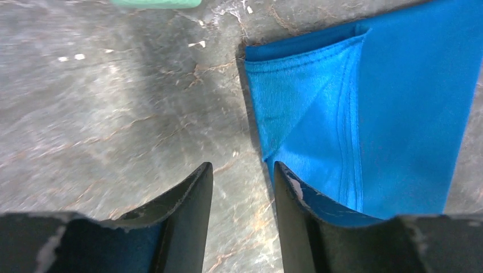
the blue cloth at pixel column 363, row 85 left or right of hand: right
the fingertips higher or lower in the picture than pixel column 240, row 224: higher
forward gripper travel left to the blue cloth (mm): 52
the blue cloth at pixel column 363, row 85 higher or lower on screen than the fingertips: higher
